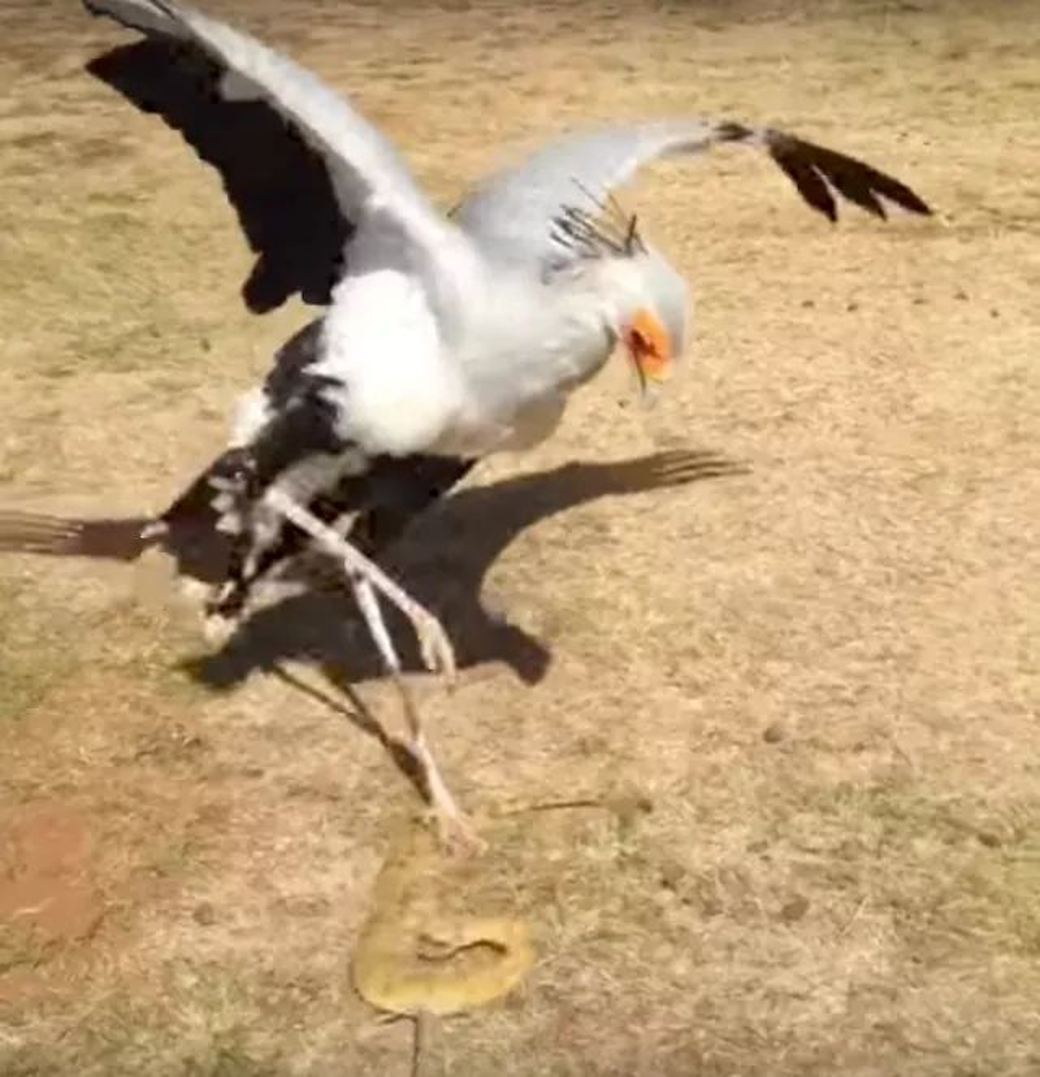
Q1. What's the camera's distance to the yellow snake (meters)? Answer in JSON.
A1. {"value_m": 3.80}

